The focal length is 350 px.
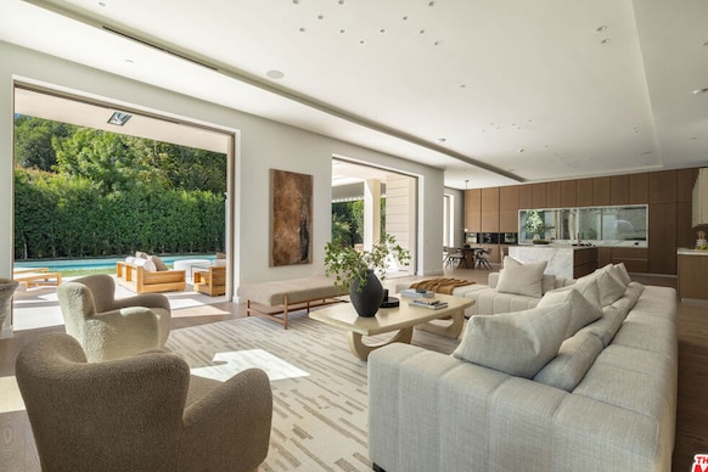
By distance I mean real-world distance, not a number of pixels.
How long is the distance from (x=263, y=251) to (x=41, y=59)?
11.9 feet

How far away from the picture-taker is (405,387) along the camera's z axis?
1.52 metres

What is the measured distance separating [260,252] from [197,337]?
90.9 inches

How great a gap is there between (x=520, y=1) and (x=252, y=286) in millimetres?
4247

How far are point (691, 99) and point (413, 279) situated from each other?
19.5ft

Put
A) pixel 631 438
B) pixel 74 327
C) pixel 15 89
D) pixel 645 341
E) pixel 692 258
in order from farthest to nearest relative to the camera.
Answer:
pixel 692 258
pixel 15 89
pixel 74 327
pixel 645 341
pixel 631 438

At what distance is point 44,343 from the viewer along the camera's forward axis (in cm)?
119

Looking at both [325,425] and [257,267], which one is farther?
[257,267]

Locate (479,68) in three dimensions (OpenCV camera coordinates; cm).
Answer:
(154, -204, 424)

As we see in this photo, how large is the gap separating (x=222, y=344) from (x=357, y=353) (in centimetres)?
149

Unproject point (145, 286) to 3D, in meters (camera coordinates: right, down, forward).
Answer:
(-3.92, 0.95, 6.63)

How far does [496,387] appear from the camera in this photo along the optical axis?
51.8 inches

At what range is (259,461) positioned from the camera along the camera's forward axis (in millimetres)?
1595

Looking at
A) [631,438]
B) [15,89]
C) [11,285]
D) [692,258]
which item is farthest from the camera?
[692,258]

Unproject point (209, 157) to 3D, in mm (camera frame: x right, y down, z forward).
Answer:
(-5752, -3134, 14065)

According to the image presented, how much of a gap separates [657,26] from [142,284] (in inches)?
315

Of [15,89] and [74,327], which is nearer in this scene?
[74,327]

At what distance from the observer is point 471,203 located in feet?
45.2

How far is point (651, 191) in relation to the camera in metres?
9.91

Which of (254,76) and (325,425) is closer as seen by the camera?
(325,425)

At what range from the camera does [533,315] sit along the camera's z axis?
5.04 feet

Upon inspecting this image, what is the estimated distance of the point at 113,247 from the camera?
36.6ft

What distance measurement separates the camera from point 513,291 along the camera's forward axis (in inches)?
166
